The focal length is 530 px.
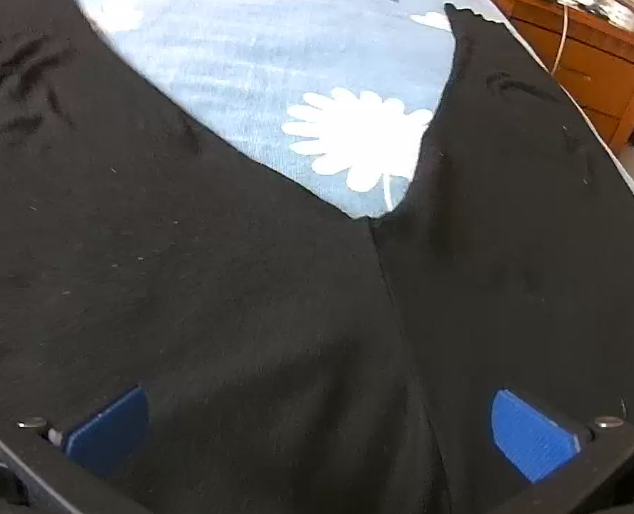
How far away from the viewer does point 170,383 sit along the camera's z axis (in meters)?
0.197

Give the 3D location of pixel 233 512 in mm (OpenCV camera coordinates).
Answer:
(-29, 88, 165)

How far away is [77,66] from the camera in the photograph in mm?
367

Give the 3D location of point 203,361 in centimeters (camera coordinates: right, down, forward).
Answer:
(-4.6, 4.2, 20.7)

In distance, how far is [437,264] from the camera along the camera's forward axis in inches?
10.90

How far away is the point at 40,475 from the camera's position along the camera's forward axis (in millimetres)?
71

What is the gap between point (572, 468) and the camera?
73 millimetres

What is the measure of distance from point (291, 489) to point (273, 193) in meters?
0.169

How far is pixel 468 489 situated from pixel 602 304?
0.528 feet

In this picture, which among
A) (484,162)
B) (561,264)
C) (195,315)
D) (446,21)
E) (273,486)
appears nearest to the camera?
(273,486)

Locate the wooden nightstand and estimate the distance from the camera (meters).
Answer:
(577,45), 0.975 meters

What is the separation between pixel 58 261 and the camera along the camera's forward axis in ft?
0.749

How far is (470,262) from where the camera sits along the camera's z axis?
28.4 cm

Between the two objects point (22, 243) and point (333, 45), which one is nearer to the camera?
point (22, 243)

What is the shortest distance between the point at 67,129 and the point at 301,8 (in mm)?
358

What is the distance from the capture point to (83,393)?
184 millimetres

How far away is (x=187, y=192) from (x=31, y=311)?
110mm

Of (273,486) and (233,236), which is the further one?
(233,236)
